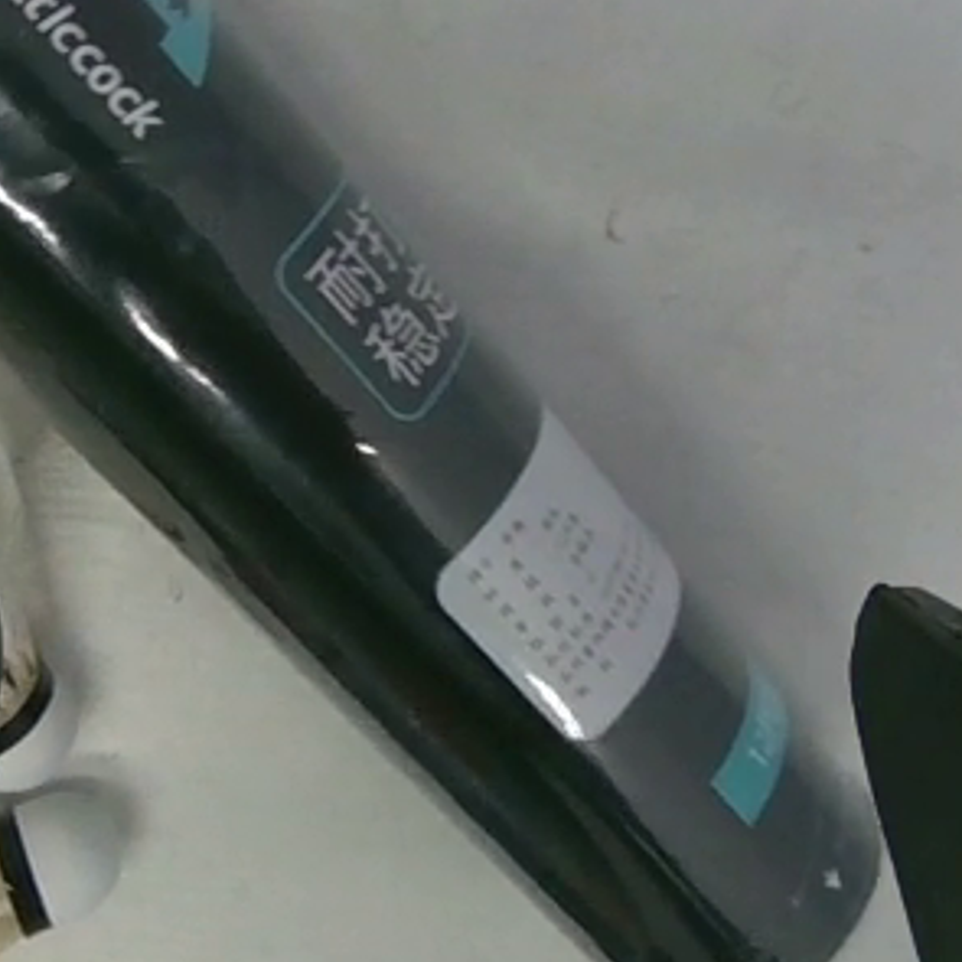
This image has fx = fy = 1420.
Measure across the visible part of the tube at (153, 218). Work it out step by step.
Actual span ~ 5.8 cm
Endpoints: (11, 359), (278, 96)
Span in the image = sqrt((278 - 11)**2 + (359 - 96)**2) = 375 px
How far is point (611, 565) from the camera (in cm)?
24.6
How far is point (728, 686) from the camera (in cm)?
26.2
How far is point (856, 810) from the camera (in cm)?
28.3
